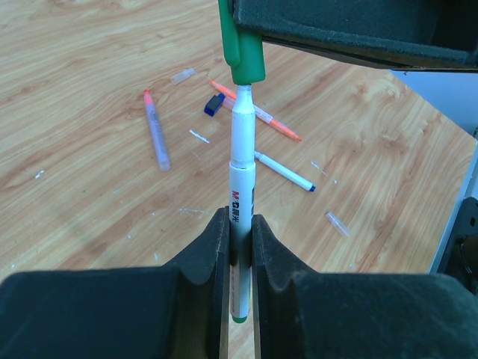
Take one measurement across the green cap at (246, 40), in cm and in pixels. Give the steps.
True span ≈ 1.2 cm
Endpoints: (222, 43), (261, 39)
Span in pixels = √((261 - 222)² + (43 - 39)²) = 39 px
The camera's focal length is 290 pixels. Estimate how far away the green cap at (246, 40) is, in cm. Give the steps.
Depth = focal length · true span / span in pixels = 290 · 1.2 / 39 = 8.9 cm
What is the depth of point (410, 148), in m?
0.430
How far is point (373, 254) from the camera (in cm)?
32.1
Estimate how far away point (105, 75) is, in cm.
32.9
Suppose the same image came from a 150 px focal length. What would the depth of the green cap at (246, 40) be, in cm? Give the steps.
Depth = focal length · true span / span in pixels = 150 · 1.2 / 39 = 4.6 cm
